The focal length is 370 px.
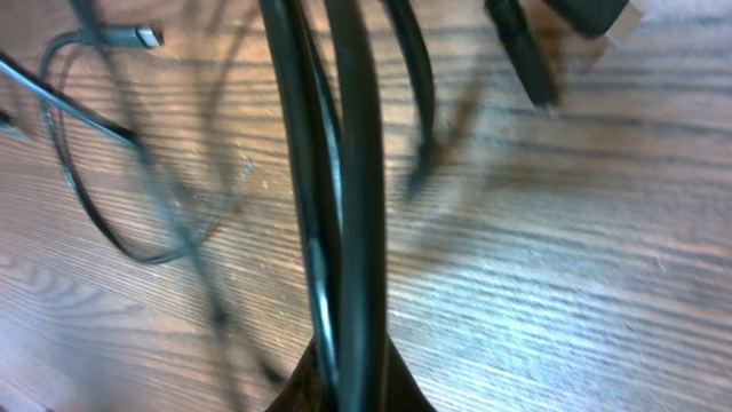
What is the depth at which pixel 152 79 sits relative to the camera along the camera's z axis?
0.179 metres

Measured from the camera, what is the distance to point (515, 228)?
0.404ft

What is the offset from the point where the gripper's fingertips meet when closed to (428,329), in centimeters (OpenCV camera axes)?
(2.7, 1.6, 5.6)

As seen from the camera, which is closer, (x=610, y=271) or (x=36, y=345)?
(x=610, y=271)

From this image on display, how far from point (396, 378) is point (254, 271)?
13.7cm

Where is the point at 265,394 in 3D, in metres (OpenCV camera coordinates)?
(-0.057, 0.111, 0.216)

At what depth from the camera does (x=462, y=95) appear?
4.65 inches

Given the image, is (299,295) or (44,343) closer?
(299,295)

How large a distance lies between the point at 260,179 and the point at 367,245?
0.380ft

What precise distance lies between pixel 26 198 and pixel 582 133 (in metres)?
0.362

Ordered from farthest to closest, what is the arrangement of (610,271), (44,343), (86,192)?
(44,343), (86,192), (610,271)

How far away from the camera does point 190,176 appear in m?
0.188

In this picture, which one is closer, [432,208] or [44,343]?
[432,208]

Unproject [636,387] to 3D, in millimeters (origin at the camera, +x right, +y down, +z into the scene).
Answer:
(90, 60, 121)

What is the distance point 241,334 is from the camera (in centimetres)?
20.8

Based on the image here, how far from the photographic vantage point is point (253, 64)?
15.0 centimetres

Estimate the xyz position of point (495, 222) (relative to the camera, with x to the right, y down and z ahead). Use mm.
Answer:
(45, 6, 126)

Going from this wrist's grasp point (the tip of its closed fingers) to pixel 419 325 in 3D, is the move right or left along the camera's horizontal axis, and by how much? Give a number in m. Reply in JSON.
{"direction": "right", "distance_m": 0.023}

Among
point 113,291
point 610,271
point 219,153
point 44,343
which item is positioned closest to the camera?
point 610,271

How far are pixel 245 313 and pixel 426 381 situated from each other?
10.2cm

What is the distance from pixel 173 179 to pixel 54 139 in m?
0.110

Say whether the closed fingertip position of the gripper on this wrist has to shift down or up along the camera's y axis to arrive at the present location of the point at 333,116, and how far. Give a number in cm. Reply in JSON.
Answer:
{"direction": "up", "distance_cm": 6.7}

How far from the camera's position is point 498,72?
4.39 inches

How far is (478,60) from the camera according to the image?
113 millimetres

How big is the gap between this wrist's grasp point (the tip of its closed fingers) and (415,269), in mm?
55

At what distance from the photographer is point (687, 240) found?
4.05 inches
